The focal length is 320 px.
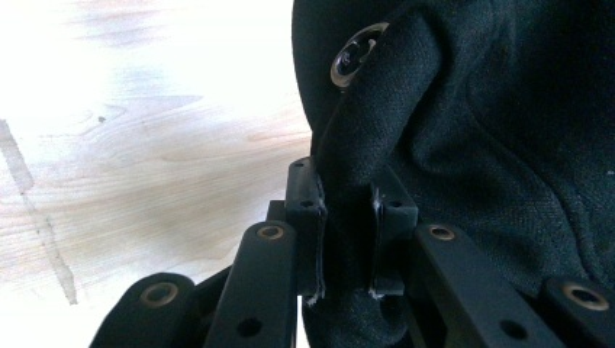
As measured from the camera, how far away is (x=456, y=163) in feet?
0.38

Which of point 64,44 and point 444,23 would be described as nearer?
point 444,23

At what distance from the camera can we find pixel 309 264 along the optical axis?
83 mm

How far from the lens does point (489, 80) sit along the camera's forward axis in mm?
113

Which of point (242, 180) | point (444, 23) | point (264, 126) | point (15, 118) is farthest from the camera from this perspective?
point (264, 126)

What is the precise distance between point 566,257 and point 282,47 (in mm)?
356

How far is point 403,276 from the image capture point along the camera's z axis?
0.08 metres

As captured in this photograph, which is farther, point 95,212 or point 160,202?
point 160,202

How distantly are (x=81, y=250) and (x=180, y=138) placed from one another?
124 mm

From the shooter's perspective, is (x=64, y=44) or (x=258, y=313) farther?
(x=64, y=44)

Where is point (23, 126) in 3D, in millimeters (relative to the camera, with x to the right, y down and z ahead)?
(-216, -36, 238)

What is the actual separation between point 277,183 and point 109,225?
16.9cm

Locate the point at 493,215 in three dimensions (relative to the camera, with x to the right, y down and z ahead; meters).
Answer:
(0.063, 0.014, 0.104)

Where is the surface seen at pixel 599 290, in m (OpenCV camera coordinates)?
(0.056, 0.022, 0.060)

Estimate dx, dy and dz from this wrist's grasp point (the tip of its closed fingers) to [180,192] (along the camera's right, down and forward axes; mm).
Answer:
(-130, 11, 186)

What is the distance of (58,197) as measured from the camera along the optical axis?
9.67 inches

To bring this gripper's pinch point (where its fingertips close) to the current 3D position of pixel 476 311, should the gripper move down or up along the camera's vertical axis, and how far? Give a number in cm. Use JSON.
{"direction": "down", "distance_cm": 1.6}

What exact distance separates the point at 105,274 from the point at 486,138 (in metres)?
0.29

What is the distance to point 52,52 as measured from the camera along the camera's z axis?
0.829 ft

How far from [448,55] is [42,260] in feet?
0.98

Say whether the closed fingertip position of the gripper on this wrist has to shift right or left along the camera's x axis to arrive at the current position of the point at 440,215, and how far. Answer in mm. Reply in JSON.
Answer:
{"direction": "right", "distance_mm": 38}

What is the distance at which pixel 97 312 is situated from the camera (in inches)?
9.94

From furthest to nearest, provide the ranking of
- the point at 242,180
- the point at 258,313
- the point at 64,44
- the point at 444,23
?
the point at 242,180 > the point at 64,44 > the point at 444,23 > the point at 258,313

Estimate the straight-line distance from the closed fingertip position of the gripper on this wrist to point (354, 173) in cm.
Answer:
2.4

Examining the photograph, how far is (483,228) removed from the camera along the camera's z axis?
0.11m

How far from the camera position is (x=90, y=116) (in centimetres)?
26.3

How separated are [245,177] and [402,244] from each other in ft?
0.90
